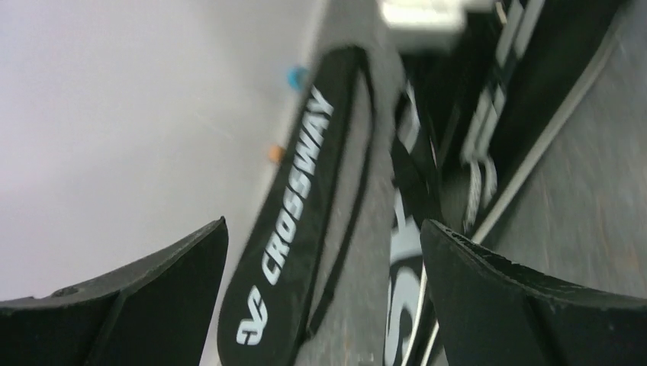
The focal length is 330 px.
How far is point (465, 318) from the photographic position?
0.325 feet

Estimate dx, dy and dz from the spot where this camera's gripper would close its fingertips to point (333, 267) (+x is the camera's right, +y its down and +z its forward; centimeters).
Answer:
(1.1, 12.4, 41.4)

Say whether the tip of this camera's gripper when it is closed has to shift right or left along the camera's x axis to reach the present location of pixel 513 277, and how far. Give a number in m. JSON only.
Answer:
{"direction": "right", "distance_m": 0.048}

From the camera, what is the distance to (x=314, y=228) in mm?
591

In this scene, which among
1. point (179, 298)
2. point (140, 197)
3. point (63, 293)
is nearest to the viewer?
point (63, 293)

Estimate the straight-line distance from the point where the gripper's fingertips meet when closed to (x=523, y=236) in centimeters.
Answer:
34.5

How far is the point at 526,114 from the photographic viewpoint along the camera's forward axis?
1.269ft

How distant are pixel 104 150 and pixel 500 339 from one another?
571mm

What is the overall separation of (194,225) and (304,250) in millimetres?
220

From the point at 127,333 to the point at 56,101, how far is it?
0.514 meters

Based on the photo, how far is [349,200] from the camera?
1.871ft

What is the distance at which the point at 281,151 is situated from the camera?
701 millimetres

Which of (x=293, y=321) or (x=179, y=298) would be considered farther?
(x=293, y=321)

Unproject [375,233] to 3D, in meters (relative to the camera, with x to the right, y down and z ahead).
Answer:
(0.075, 0.079, 0.526)

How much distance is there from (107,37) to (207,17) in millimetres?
161

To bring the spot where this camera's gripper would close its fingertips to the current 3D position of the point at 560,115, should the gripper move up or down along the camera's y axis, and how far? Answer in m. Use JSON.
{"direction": "up", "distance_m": 0.101}

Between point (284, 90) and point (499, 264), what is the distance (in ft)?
2.188

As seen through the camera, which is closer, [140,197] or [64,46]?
[64,46]

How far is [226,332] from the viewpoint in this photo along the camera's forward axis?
2.217 feet

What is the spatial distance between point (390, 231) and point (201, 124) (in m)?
0.380

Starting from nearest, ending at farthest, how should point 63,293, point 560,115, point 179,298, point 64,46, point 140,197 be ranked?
point 63,293 → point 179,298 → point 560,115 → point 64,46 → point 140,197

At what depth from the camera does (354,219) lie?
55.7 centimetres

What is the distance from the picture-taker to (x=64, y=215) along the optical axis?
477 mm

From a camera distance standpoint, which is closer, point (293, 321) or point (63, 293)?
point (63, 293)

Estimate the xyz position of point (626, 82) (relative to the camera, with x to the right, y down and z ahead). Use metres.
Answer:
(0.329, -0.112, 0.360)

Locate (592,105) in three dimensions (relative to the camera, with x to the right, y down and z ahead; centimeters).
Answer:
(30.4, -9.0, 37.6)

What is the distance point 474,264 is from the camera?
93 millimetres
